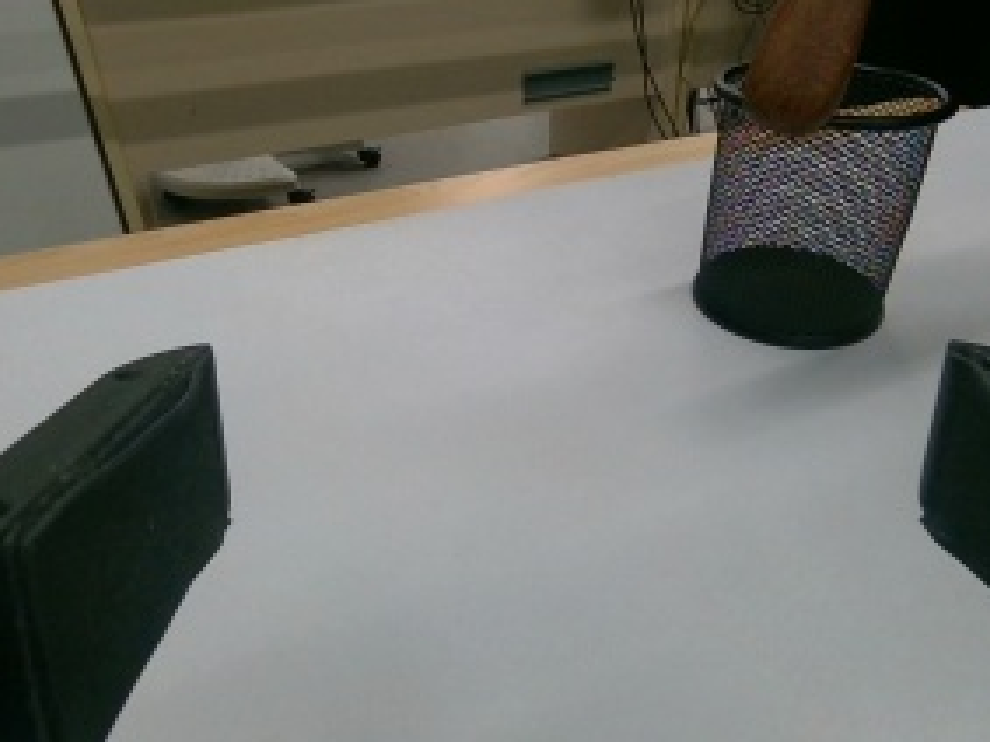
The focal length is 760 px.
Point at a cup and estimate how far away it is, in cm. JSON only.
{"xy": [813, 197], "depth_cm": 28.6}
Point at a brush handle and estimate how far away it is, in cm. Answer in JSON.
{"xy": [795, 78], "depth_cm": 23.6}
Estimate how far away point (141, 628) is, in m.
0.07
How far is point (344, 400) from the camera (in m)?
0.29
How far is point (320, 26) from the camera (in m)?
1.35
